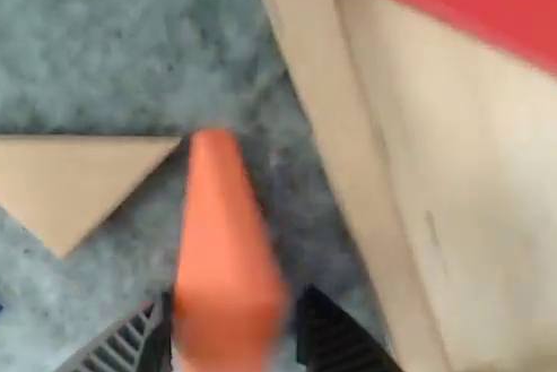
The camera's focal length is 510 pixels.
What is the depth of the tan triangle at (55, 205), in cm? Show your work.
True size ≈ 2.4 cm
Edges: (55, 136), (55, 254)
Size in the image = 254 - 136 = 118 px
Distance = focal length × true size / size in the image = 510 × 2.4 / 118 = 10.4 cm
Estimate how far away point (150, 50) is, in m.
0.099
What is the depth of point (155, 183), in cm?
10.9
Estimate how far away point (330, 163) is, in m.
0.097
